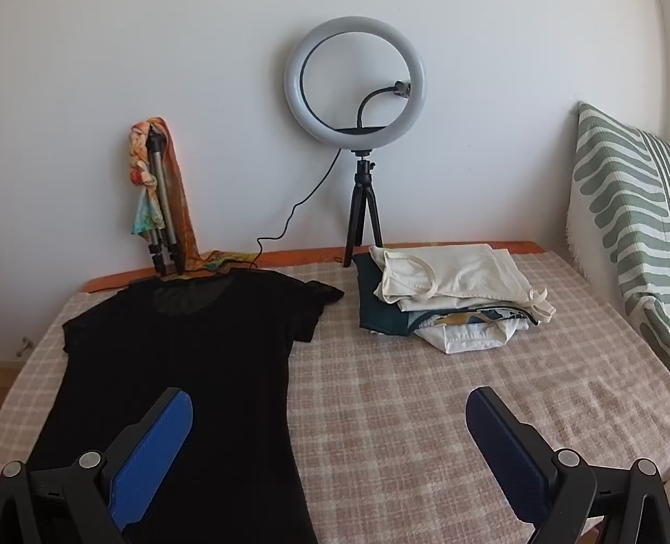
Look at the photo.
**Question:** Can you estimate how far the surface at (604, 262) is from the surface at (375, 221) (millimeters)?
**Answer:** It comes to 556 mm.

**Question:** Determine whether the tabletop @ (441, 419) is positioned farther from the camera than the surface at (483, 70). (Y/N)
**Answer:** N

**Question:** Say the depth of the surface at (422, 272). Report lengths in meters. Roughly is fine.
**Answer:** 0.49 m.

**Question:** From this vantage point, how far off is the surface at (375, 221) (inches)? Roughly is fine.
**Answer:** 24 in.

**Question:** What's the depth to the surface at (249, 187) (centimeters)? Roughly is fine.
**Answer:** About 62 cm from the camera.

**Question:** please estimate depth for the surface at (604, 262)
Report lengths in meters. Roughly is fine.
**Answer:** The depth is 0.56 m.

